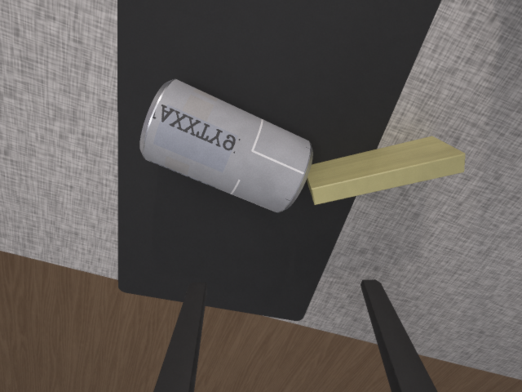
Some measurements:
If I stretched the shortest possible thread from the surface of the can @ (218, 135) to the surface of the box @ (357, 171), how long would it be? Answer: About 11 mm
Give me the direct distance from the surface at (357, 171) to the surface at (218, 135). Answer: About 118 mm
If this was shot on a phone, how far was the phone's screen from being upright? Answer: About 62°
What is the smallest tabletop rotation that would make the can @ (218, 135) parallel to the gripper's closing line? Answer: About 25°
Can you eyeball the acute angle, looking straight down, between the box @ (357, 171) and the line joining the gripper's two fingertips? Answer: About 14°
